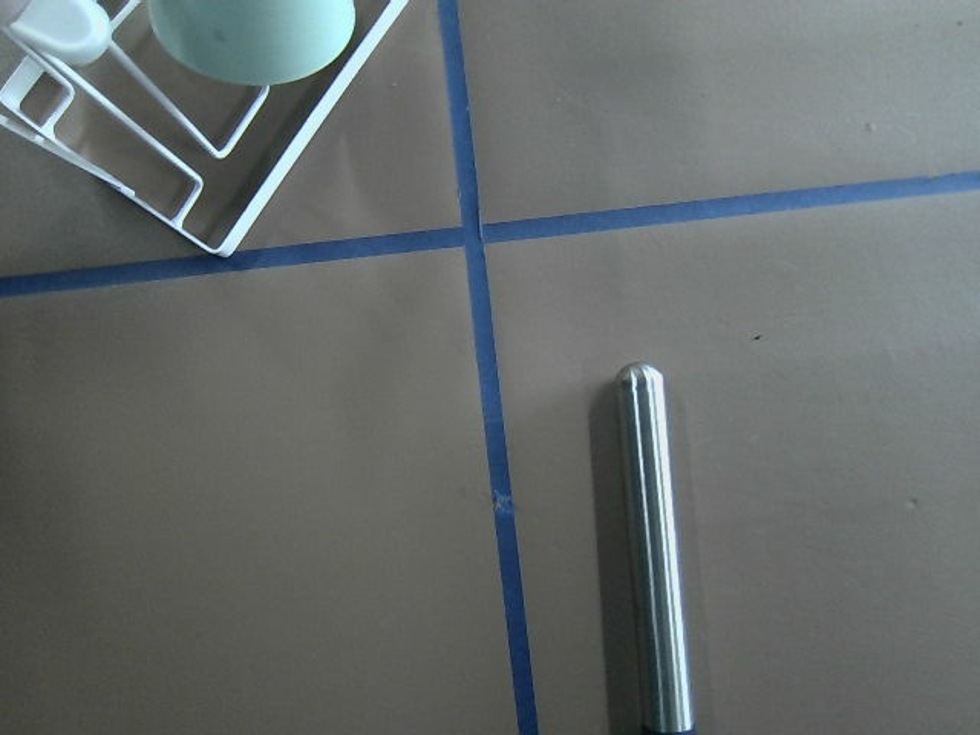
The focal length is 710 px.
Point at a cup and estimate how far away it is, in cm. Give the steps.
Position in the image: (239, 42)
Opposite edges: (161, 42), (346, 42)
Size in the image = 346 - 161 = 185 px
Physical size ≈ 6.6 cm
Distance from the camera = focal length * physical size / size in the image = 710 * 6.6 / 185 = 25.3 cm
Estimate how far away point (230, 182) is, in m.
0.350
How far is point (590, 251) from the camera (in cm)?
35.6
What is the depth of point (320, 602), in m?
0.350
